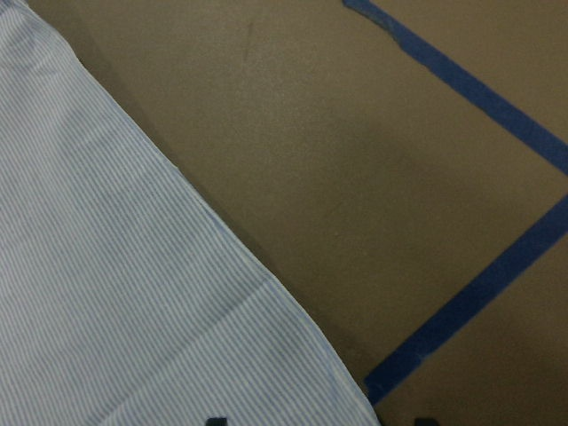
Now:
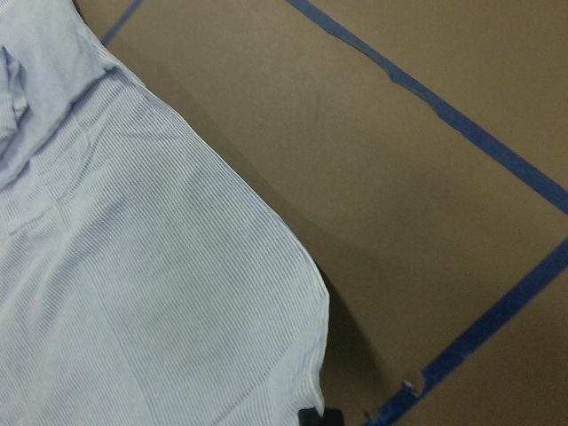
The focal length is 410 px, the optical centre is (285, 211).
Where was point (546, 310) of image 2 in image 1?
[532, 296]
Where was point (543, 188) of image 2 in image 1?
[529, 139]
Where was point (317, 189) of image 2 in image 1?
[242, 140]
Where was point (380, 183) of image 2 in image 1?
[323, 132]
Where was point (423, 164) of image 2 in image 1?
[379, 109]
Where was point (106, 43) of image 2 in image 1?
out of view
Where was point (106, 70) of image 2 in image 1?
out of view
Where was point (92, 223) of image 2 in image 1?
out of view
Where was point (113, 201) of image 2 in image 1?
out of view
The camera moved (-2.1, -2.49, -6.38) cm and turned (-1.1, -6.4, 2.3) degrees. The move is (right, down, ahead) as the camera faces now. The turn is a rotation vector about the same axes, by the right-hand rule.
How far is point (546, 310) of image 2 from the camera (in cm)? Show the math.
In image 1: (532, 296)
Lens distortion: small
Without the rotation = (532, 296) rotated by (1.1, 6.4, -2.3) degrees = (602, 283)
Disparity in x = 602 - 546 = 56 px
Pixels from centre = 602 - 285 = 317 px
Depth = (focal length * move right - pixels from centre * move ahead) / disparity = (410 * (-2.1) - 317 * (-6.38)) / 56 = (-861 - (-2022.46)) / 56 = 1161.46 / 56 = 20.7 cm
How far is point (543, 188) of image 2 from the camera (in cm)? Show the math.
In image 1: (529, 139)
Lens distortion: small
Without the rotation = (529, 139) rotated by (1.1, 6.4, -2.3) degrees = (593, 113)
Disparity in y = 113 - 188 = -75 px
Pixels from centre = 113 - 211 = -98 px
Depth = (focal length * move down - pixels from centre * move ahead) / disparity = (410 * (-2.49) - (-98) * (-6.38)) / (-75) = (-1020.9 - 625.24) / (-75) = -1646.14 / (-75) = 21.9 cm
